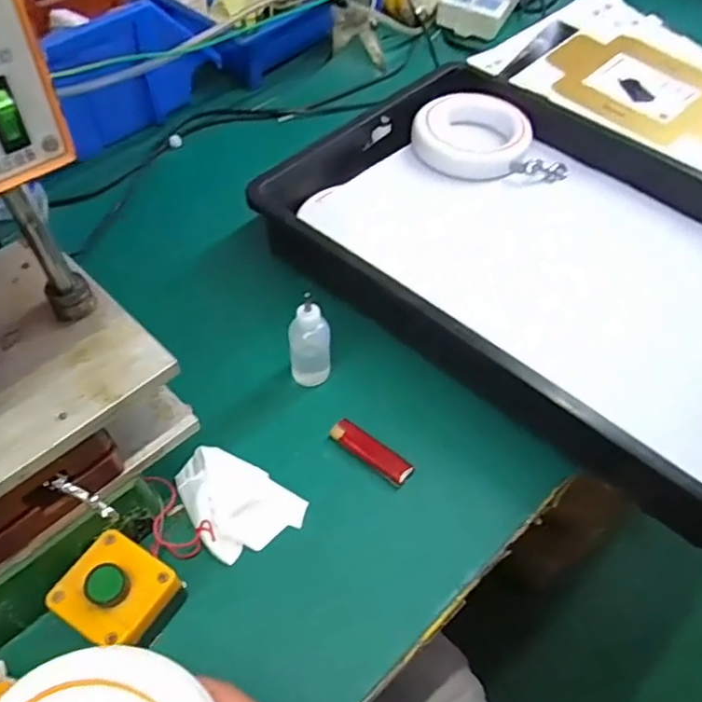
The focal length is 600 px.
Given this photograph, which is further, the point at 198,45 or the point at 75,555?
the point at 198,45

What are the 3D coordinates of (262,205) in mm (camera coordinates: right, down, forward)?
(-90, -140, 631)

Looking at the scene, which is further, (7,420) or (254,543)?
(254,543)

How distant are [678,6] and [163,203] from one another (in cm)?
95.9

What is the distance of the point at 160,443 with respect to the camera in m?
0.438

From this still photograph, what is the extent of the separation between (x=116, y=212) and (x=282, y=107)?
32.0 centimetres

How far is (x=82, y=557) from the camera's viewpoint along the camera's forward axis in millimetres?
413

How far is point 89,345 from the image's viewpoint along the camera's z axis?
400mm

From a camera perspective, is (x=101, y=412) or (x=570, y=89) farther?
(x=570, y=89)

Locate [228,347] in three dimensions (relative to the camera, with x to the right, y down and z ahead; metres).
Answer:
(-0.139, 0.000, 0.685)

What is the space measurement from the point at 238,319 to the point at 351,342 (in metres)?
0.153

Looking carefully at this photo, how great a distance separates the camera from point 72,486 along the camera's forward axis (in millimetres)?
381

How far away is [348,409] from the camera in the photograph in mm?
554

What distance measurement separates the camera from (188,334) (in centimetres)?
68.4

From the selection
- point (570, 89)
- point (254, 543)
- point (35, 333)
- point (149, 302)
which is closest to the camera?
point (35, 333)

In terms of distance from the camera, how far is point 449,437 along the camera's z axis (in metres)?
0.545

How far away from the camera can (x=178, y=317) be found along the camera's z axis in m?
0.686

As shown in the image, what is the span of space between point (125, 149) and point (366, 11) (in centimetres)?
36.5

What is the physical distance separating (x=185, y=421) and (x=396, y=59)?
0.732 meters

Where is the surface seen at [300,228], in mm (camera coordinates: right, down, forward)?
(-52, -116, 622)

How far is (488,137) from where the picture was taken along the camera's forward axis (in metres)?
0.752

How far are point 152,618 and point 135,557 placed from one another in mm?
46

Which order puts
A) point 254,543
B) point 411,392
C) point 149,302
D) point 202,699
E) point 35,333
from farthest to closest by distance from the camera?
point 149,302, point 411,392, point 254,543, point 35,333, point 202,699
